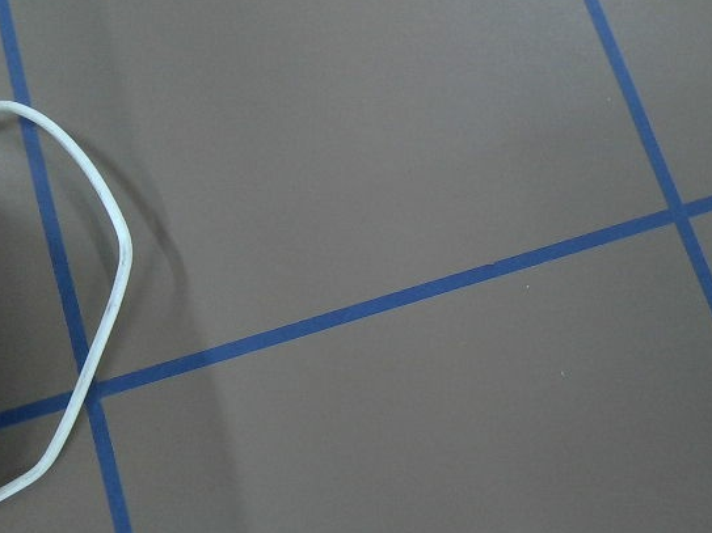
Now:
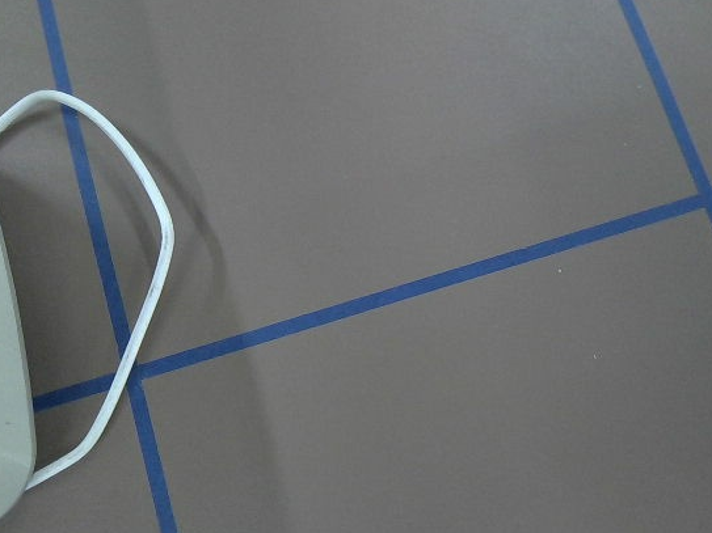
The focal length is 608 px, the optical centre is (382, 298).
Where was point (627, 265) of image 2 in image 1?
[595, 280]
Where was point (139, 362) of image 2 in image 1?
[98, 379]
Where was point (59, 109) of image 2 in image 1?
[17, 120]
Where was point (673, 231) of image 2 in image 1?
[642, 246]
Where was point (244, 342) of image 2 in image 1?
[206, 360]
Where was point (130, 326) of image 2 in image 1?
[88, 343]
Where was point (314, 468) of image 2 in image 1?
[276, 488]
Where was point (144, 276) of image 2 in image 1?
[104, 293]
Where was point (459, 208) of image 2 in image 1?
[426, 223]
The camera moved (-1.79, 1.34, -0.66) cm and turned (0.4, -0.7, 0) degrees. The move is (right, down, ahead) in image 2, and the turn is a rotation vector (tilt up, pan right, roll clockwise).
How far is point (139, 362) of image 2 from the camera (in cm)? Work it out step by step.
Same point in image 1: (98, 379)
Lens distortion: small
Corrected for the turn = (98, 379) rotated by (-0.4, 0.7, 0) degrees = (107, 383)
Parallax in x = 107 − 139 = -32 px
Pixels from centre = 107 − 382 = -275 px
Depth = (focal length × move right − pixels from centre × move ahead) ÷ parallax = (608 × (-1.79) − (-275) × (-0.66)) ÷ (-32) = (-1088.32 − 181.5) ÷ (-32) = -1269.82 ÷ (-32) = 39.7 cm
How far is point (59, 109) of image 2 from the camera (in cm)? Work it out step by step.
Same point in image 1: (17, 120)
Lens distortion: small
Corrected for the turn = (17, 120) rotated by (-0.4, 0.7, 0) degrees = (28, 126)
Parallax in x = 28 − 59 = -31 px
Pixels from centre = 28 − 382 = -354 px
Depth = (focal length × move right − pixels from centre × move ahead) ÷ parallax = (608 × (-1.79) − (-354) × (-0.66)) ÷ (-31) = (-1088.32 − 233.64) ÷ (-31) = -1321.96 ÷ (-31) = 42.6 cm
